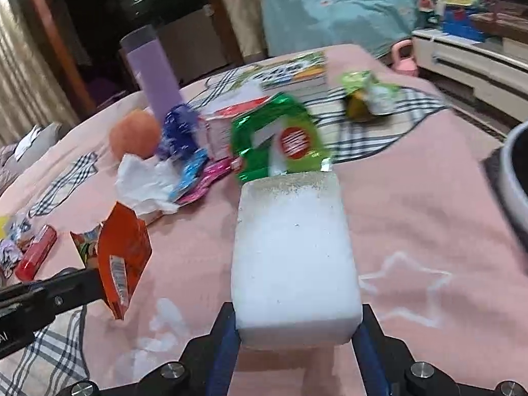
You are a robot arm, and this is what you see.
width of the white foam block? 4.5 centimeters
What is the Euclidean distance between the white foam block near column 294, row 276 and the green foil bag near column 277, row 138? 15.2 centimeters
